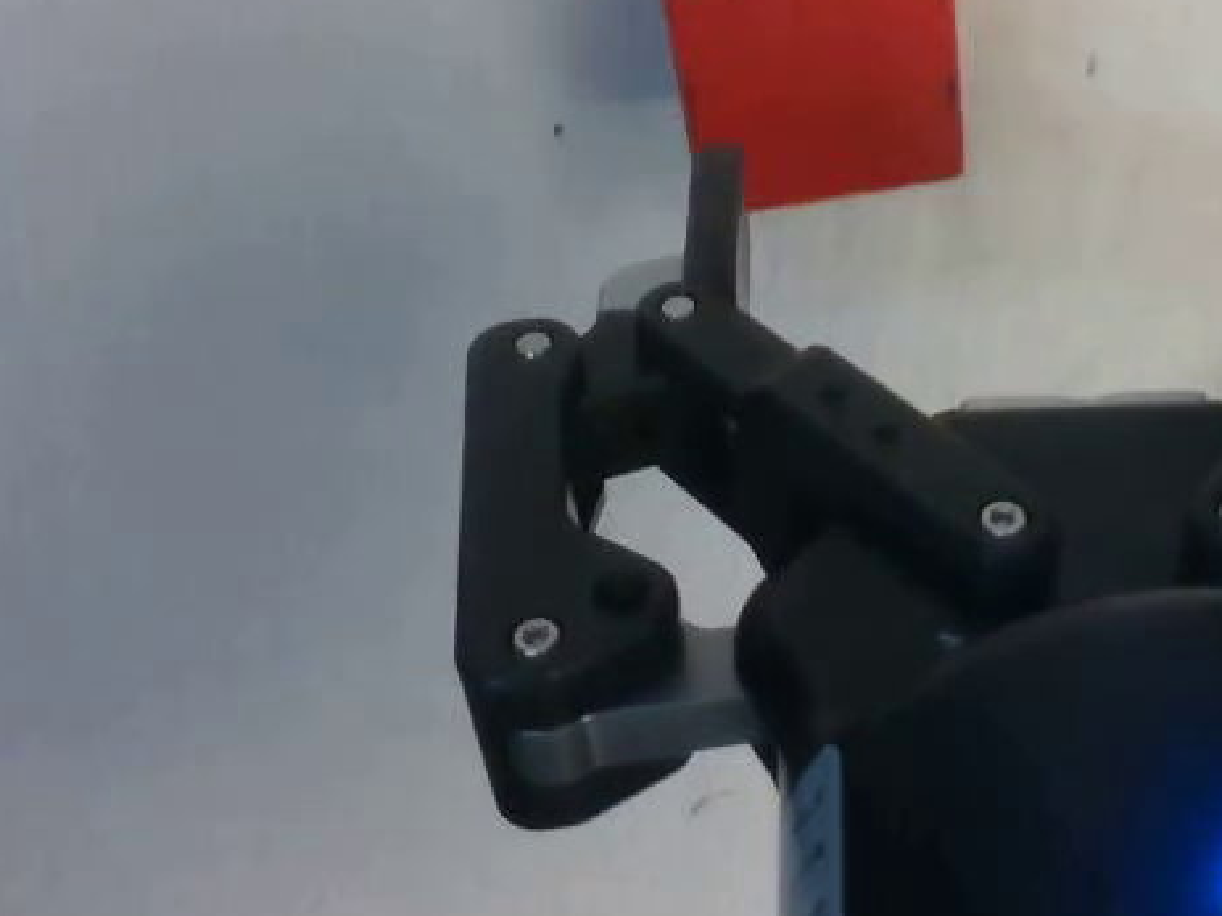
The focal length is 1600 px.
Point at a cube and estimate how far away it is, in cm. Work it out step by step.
Pixel: (806, 14)
Endpoints: (672, 42), (954, 1)
Span in the image = sqrt((954 - 672)**2 + (42 - 1)**2) = 285 px
Real span ~ 4.8 cm
Depth = focal length * real span / span in the image = 1600 * 4.8 / 285 = 26.9 cm
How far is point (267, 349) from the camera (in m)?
0.36
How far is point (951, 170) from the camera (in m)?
0.29
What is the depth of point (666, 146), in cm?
34.2
